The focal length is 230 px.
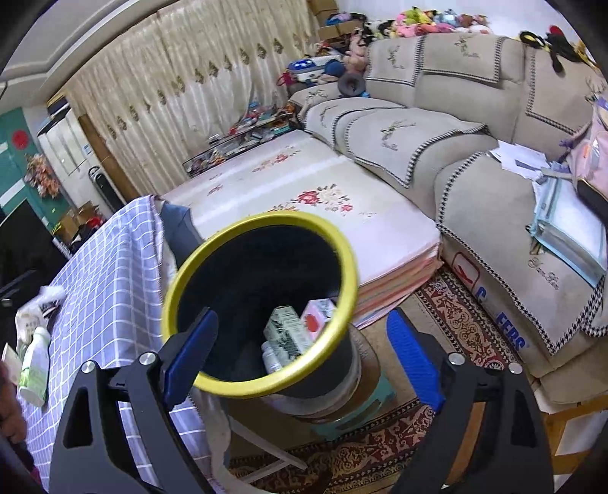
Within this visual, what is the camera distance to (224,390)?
6.30 inches

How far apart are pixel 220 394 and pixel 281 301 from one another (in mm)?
234

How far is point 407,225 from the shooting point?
85.6cm

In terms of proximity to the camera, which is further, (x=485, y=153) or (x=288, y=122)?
(x=288, y=122)

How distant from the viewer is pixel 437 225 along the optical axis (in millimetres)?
724

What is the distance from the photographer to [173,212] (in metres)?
0.489

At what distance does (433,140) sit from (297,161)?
1.057 meters

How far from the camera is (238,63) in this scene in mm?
1898

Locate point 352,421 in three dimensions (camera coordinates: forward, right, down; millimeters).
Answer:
(512, 143, 485)

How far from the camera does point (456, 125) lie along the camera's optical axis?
76.3cm

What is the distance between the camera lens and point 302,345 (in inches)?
12.98

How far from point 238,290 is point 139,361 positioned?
29.4 cm

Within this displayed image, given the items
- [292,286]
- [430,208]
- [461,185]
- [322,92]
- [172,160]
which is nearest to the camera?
[292,286]

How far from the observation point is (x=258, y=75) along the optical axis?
207.1 cm

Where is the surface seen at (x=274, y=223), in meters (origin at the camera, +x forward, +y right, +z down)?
(0.312, -0.036, -0.034)

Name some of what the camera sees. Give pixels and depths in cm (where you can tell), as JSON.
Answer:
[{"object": "bin", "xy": [262, 303], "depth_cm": 38.4}, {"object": "bottle", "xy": [34, 372]}, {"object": "sofa", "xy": [417, 129], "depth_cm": 80.1}, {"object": "rug", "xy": [464, 323], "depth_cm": 69.2}, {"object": "curtain", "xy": [182, 95], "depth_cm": 194.5}, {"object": "tabletop", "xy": [102, 273], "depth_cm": 27.9}]

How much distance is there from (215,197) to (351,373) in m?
1.563

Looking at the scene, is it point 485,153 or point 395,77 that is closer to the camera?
point 485,153
